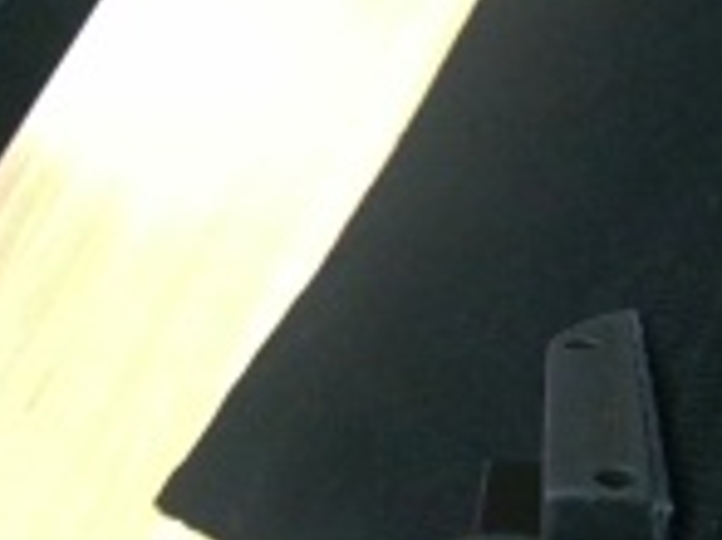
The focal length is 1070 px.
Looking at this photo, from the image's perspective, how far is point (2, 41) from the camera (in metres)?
2.11

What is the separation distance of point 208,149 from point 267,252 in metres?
0.09

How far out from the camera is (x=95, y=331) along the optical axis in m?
0.37

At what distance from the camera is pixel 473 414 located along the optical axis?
0.18 metres

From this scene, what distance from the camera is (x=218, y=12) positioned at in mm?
461

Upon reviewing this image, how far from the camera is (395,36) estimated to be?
12.34 inches

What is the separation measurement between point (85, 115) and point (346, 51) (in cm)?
23.1

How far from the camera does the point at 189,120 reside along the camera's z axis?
1.359 feet

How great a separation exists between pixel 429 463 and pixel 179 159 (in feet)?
0.79

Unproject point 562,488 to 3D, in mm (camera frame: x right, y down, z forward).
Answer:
(15, 16, 75)

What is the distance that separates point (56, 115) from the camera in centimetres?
57.6

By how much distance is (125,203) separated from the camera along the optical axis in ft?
1.37

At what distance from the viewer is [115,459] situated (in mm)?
305

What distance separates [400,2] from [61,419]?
165 mm

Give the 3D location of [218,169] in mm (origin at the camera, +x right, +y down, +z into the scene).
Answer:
(-44, -33, 364)

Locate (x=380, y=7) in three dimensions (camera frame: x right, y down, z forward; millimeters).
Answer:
(7, -80, 334)
